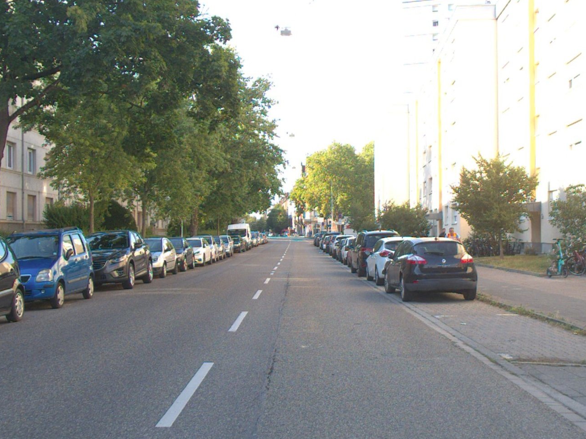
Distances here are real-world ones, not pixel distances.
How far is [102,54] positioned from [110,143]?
16504mm

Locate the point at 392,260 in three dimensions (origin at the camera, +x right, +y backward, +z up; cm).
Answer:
(268, -1965, -106)

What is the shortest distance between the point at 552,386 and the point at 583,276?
1698 cm

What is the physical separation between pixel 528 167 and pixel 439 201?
19.1 m

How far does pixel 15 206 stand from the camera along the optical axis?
47507mm

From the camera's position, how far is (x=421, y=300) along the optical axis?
1756 cm

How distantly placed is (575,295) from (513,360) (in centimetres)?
860

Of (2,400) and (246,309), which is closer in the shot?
(2,400)

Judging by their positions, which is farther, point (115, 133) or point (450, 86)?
point (450, 86)

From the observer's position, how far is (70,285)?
16.1m

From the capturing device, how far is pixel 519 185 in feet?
110

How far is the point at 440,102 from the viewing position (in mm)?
59675

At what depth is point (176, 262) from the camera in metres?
29.5

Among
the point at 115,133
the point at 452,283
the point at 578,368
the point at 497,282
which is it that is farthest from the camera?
the point at 115,133

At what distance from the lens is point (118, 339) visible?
10.7m

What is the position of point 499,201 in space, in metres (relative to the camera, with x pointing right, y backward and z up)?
(9.63, -33.81, 0.81)

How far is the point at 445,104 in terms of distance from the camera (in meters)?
56.3

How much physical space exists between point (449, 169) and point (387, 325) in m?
42.1

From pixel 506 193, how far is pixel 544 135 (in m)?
5.73

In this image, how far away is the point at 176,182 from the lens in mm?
47109

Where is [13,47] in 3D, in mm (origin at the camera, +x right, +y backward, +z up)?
(-6714, -17884, 3936)

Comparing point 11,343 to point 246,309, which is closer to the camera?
point 11,343

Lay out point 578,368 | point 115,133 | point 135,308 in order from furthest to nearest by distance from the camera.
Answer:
point 115,133, point 135,308, point 578,368
